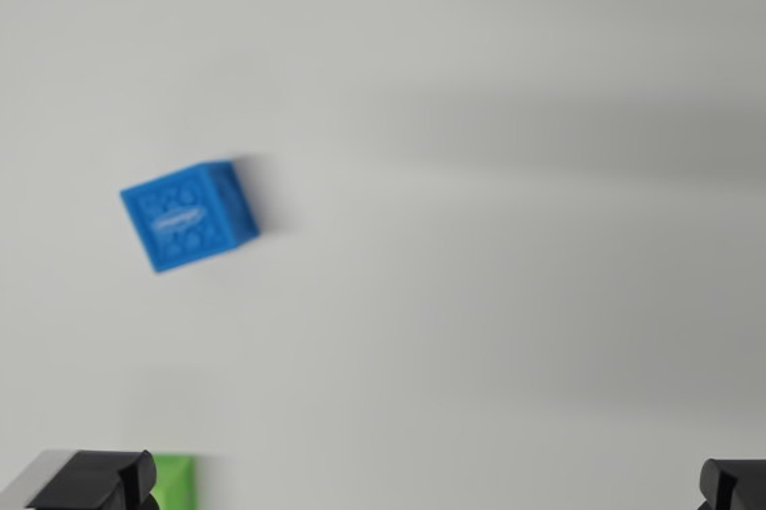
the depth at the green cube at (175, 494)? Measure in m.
around 0.47 metres

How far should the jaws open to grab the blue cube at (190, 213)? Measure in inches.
around 3 inches

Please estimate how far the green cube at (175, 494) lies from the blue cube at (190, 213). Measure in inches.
around 8 inches

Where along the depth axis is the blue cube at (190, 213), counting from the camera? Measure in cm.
around 41 centimetres

